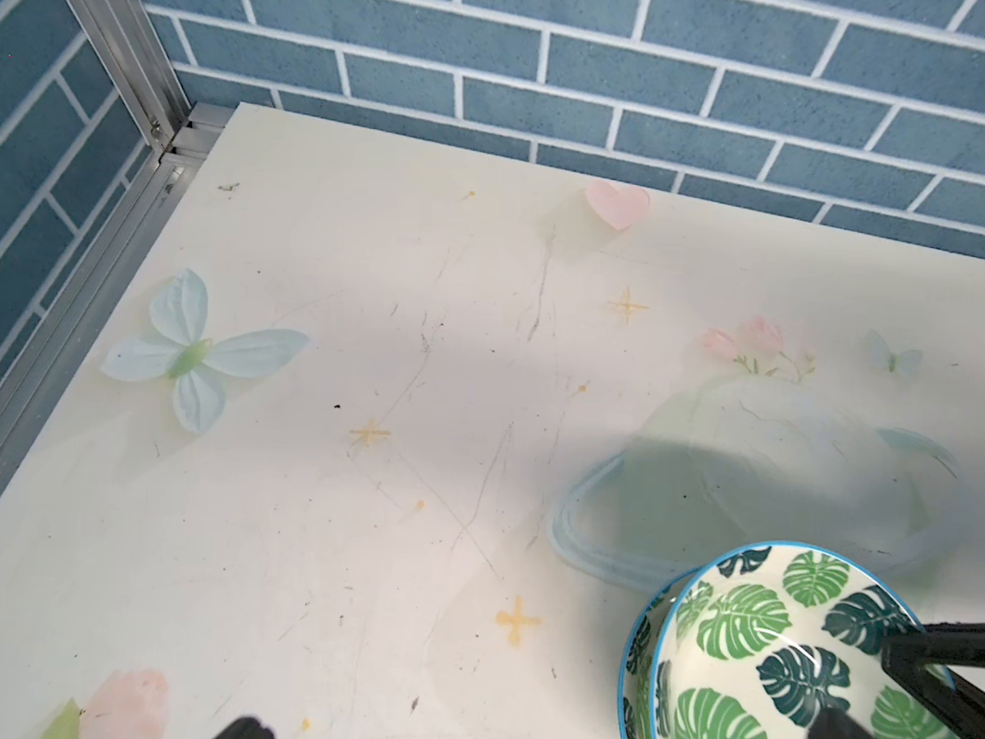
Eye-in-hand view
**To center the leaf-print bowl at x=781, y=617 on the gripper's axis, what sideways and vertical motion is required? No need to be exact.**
right: 11 cm, then down: 10 cm

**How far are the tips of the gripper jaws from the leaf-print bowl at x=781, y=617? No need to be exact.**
18 cm

